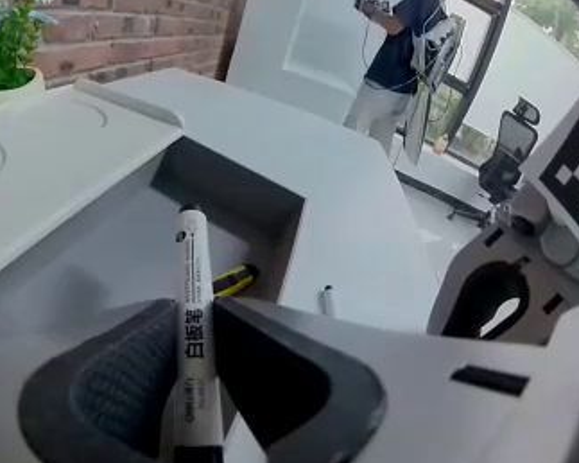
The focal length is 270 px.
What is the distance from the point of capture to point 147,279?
0.17m

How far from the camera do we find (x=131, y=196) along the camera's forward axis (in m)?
0.20

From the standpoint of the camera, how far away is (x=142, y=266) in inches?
6.91

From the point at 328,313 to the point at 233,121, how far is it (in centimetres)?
37.0

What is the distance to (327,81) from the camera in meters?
1.15

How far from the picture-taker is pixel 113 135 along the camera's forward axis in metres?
0.16

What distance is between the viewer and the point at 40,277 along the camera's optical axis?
125 mm

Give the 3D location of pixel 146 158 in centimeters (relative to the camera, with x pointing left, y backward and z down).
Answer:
(10.0, -16.9, -5.0)

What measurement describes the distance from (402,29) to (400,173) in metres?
1.75

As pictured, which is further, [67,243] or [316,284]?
[316,284]

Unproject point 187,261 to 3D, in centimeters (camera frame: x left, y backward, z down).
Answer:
(4.4, -11.7, 1.5)

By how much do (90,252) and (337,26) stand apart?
235.8 cm

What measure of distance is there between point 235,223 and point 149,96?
358 millimetres

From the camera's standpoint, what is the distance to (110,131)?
16.5 centimetres

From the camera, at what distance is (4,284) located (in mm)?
97

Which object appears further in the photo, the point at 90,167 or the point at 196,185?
the point at 196,185

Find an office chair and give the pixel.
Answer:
(504, 169)

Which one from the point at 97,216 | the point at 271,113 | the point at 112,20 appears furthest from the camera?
the point at 271,113

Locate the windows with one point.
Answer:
(542, 38)
